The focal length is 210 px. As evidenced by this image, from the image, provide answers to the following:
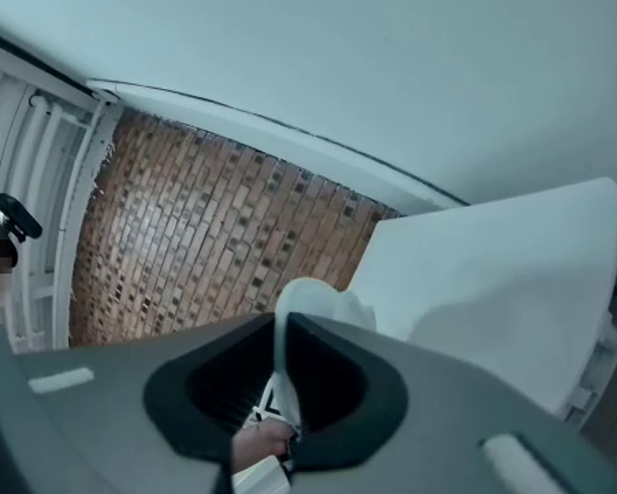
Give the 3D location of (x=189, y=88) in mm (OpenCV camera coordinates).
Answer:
(-356, -474, 450)

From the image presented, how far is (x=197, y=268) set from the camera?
3.213 feet

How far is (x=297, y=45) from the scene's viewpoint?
0.665ft

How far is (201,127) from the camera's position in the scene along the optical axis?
86.6 cm

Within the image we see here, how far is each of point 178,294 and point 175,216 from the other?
1.399 feet

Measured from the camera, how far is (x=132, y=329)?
3.452 ft

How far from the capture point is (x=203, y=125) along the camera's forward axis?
81.2 cm

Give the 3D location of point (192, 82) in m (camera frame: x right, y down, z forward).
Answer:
(-0.321, -0.454, 0.412)

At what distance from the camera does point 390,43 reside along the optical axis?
153 mm

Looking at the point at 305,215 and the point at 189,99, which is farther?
the point at 305,215

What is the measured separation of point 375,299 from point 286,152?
61.4 cm

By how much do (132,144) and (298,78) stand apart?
4.269 ft

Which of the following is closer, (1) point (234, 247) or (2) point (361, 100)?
(2) point (361, 100)

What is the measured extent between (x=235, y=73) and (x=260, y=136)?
1.175 ft

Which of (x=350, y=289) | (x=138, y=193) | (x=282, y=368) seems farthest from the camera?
(x=138, y=193)

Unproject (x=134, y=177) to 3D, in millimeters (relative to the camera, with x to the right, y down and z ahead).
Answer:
(-1036, -387, 938)

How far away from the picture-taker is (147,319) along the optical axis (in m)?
1.03

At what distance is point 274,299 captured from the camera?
978mm

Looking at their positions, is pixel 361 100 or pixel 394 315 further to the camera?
pixel 394 315

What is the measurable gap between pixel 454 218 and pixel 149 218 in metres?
1.32

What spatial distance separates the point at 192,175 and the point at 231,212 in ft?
1.01

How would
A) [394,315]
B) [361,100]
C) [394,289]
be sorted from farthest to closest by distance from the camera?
[394,289]
[394,315]
[361,100]

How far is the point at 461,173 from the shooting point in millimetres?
348
